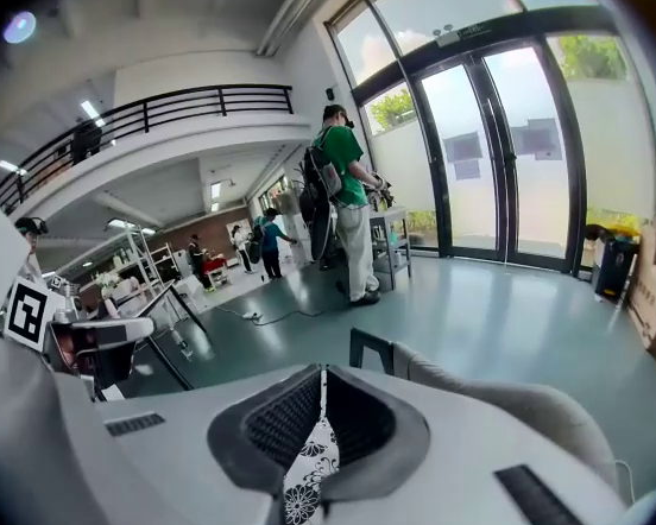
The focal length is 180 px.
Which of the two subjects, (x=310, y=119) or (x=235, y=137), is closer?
(x=235, y=137)

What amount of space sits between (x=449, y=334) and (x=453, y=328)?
7.1 cm

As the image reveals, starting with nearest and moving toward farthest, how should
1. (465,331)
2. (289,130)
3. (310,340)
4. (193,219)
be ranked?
1. (465,331)
2. (310,340)
3. (289,130)
4. (193,219)

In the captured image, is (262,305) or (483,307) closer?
(483,307)

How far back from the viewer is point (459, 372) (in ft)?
2.449

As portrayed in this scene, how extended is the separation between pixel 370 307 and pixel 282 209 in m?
3.067

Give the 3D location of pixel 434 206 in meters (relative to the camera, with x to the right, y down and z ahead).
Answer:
(1.405, -0.767, 2.148)

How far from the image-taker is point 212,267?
4.313 metres

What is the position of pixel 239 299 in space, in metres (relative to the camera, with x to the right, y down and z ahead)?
(-1.394, 0.575, 2.606)

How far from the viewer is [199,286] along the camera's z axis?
10.756ft

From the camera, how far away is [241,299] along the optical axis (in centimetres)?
257.6

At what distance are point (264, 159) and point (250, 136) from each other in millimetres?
1844

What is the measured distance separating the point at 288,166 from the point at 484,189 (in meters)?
3.953

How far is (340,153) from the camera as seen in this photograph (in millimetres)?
1222

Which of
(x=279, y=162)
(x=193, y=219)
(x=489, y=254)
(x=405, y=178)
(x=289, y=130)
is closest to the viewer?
(x=489, y=254)

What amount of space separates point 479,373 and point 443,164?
2.241 metres

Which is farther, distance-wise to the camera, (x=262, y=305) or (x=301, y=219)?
(x=301, y=219)

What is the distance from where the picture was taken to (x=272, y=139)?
2.684m

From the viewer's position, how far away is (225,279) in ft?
16.149

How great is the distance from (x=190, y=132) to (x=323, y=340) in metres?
3.219

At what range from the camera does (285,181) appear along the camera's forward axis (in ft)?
16.212

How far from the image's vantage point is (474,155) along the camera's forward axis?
1540mm

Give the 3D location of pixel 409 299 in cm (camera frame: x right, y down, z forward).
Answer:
(75.3, 33.8, 154.6)
